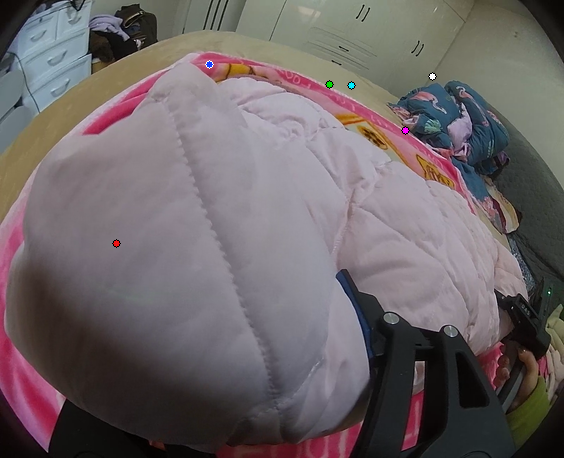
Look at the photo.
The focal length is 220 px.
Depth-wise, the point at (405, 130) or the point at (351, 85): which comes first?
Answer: point at (405, 130)
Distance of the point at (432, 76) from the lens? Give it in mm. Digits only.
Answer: 1800
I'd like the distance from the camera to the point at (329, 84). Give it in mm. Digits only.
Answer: 736
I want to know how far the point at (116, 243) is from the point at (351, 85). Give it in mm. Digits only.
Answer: 1199
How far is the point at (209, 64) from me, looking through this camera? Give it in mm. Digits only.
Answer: 360
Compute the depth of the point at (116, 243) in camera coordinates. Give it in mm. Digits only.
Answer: 48
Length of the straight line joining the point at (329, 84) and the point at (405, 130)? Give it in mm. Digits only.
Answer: 373
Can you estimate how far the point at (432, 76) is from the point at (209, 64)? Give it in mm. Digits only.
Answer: 2995
